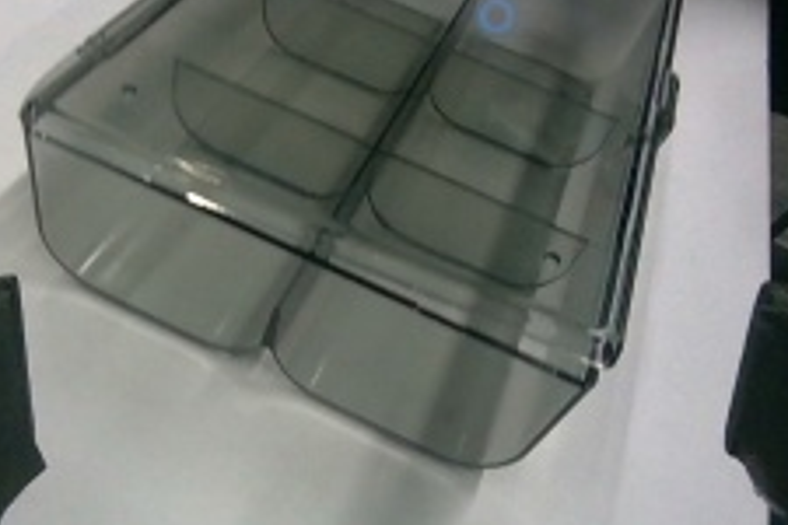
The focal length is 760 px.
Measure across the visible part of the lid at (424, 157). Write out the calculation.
Actual size ≈ 12.8 cm
Edges: (89, 41), (635, 231)
Apparent size = √((635 − 89)² + (231 − 41)²) = 578 px
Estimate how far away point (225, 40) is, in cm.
23.8
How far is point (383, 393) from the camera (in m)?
0.17
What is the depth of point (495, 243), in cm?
21.2
